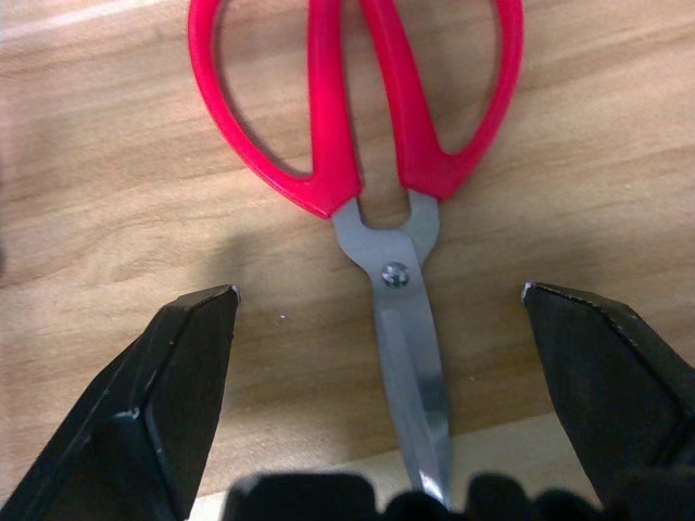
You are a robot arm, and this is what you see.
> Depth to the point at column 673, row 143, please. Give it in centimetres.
It's roughly 11.1 cm from the lens.
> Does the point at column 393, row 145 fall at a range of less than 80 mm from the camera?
no
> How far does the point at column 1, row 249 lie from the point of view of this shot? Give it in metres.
It's 0.116 m away.
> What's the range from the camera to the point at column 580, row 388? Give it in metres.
About 0.081 m.
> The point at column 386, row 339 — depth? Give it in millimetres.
The depth is 102 mm.
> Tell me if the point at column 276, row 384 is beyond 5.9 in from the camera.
no
